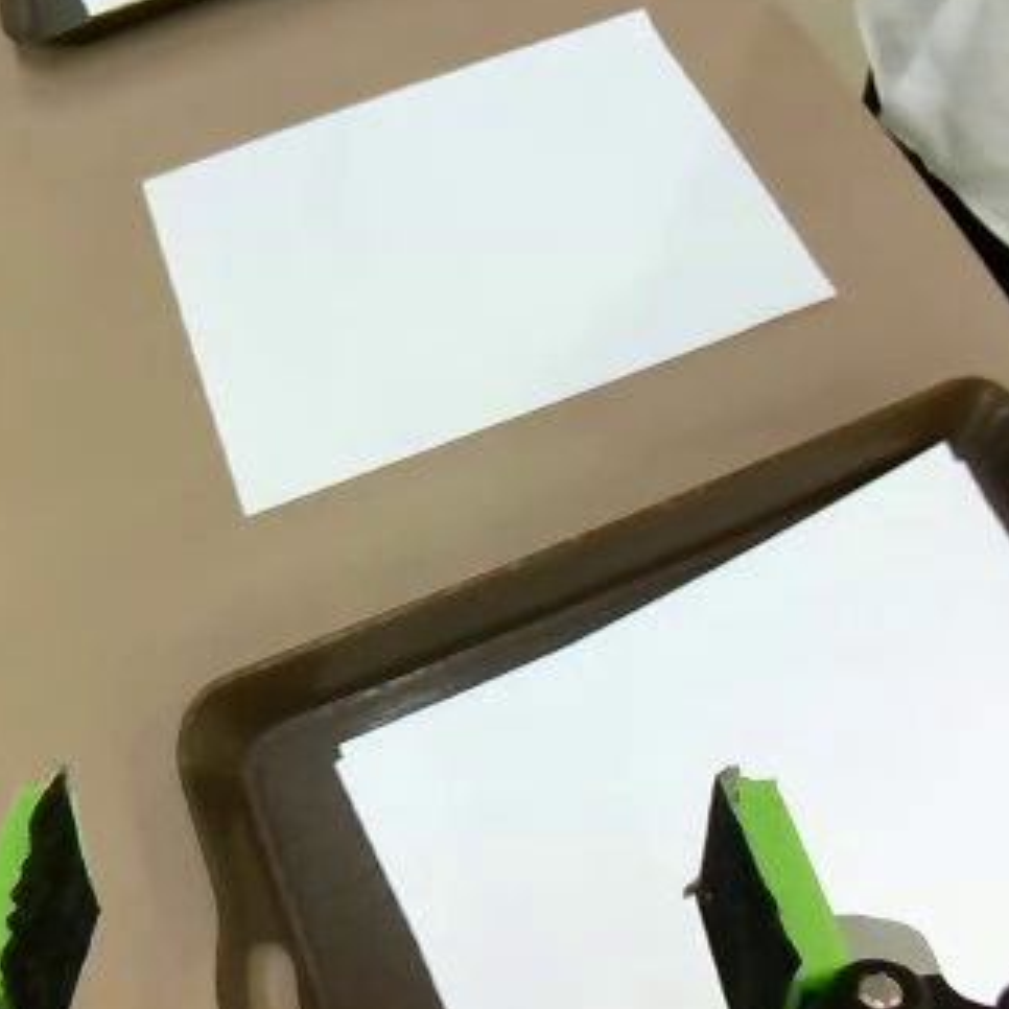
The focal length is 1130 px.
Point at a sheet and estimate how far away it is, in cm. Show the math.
Position in the image: (468, 249)
Opposite edges: (194, 349), (738, 149)
Size in the image = √((738 − 194)² + (349 − 149)²) = 580 px
Physical size ≈ 29.6 cm
Depth = focal length × physical size / size in the image = 1130 × 29.6 / 580 = 57.7 cm
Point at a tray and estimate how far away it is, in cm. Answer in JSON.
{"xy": [302, 891], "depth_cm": 42.0}
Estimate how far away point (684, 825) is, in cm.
41.2
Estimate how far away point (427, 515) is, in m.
0.488
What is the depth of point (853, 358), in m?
0.494
